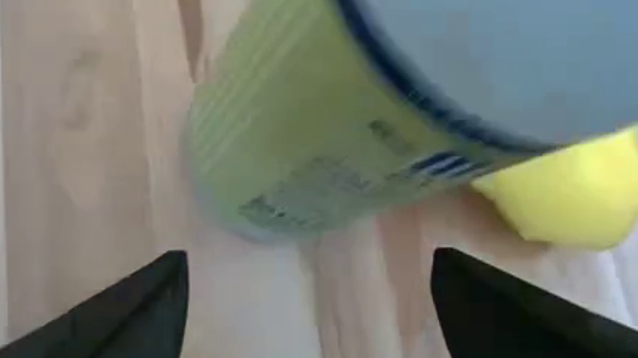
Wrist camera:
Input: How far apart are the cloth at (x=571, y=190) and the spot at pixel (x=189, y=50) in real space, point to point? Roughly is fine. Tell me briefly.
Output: Roughly 16 centimetres in a straight line.
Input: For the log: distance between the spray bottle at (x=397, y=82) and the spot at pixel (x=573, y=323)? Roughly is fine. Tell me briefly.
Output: Approximately 4 centimetres.
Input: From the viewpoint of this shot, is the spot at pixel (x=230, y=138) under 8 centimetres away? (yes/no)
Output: no
